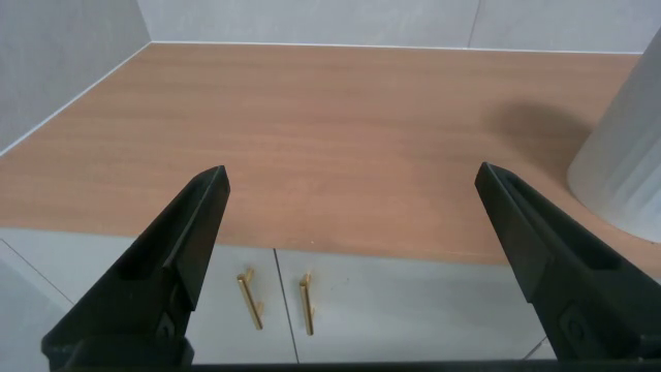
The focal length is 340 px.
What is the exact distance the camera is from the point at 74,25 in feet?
2.073

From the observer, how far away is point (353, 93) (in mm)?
645

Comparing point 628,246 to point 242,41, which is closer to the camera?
point 628,246

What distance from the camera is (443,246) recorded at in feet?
1.239

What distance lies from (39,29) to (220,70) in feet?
1.000

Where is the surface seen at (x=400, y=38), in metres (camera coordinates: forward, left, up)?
(0.801, -0.168, 0.362)

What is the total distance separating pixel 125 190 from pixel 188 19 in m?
0.555

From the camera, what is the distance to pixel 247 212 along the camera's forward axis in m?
0.416

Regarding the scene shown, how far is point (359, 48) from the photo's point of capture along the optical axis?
2.679ft

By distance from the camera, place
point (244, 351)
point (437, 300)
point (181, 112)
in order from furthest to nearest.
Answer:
point (244, 351)
point (181, 112)
point (437, 300)

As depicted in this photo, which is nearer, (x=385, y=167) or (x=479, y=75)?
(x=385, y=167)

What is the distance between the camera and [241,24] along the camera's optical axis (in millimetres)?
807

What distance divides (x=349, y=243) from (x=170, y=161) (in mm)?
297

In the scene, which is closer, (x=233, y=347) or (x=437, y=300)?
(x=437, y=300)

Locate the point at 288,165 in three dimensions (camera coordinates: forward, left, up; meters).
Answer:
(0.481, 0.060, 0.034)

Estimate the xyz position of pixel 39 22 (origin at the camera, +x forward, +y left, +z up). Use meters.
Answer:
(0.566, 0.499, 0.287)

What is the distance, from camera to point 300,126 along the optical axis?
55.9 cm

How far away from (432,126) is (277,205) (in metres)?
0.301

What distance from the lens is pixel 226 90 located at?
65.2 cm

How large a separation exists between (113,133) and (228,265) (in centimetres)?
31.2

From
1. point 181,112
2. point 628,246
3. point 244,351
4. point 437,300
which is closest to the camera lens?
point 628,246

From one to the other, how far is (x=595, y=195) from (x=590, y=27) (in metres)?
0.573

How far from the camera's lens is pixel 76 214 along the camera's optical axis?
1.376ft
